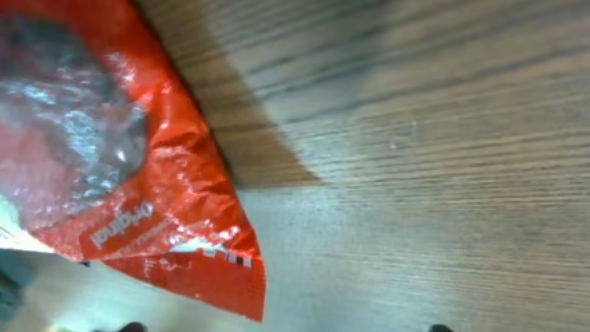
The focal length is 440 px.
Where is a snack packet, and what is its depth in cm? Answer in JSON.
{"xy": [15, 43], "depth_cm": 13.0}
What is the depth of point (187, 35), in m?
0.14
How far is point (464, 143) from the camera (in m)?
0.12
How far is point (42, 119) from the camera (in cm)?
14.3
